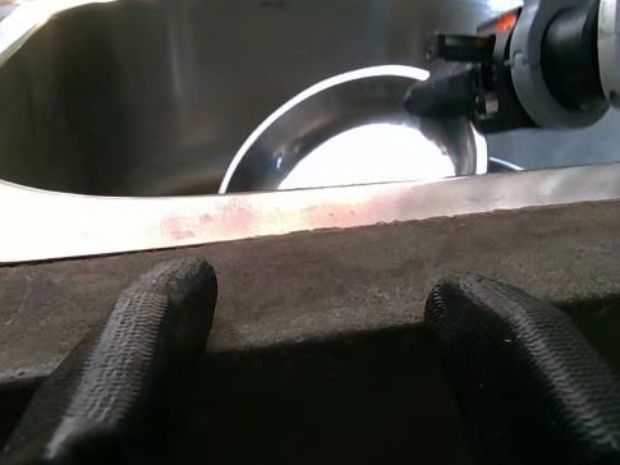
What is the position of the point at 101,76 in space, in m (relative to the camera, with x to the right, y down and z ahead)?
(-0.186, -0.140, 0.454)

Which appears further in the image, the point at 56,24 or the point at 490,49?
the point at 56,24

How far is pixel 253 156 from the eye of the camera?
1.130ft

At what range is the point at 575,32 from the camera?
8.97 inches

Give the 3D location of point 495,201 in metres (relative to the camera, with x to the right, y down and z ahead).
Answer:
(0.053, -0.009, 0.150)

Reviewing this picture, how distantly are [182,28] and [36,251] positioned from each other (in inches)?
17.61

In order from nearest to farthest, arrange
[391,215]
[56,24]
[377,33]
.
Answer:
[391,215]
[56,24]
[377,33]

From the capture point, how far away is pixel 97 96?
45.1 cm

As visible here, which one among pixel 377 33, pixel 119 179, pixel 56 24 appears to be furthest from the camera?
pixel 377 33

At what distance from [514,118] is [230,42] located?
35.7 centimetres

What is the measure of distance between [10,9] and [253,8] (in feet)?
0.748

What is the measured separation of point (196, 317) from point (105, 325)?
21 mm

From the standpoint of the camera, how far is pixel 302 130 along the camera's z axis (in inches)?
13.89

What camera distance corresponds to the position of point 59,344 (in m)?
0.096

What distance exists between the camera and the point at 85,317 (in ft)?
0.337

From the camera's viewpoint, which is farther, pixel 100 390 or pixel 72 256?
pixel 72 256

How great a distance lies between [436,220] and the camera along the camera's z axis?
0.140m

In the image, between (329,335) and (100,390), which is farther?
(329,335)

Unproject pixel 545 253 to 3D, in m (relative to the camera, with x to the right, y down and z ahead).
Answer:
(0.057, 0.005, 0.128)

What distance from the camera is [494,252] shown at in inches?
5.04

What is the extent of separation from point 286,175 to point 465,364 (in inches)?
10.26

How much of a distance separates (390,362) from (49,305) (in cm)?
7.2

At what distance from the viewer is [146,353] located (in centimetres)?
6.8
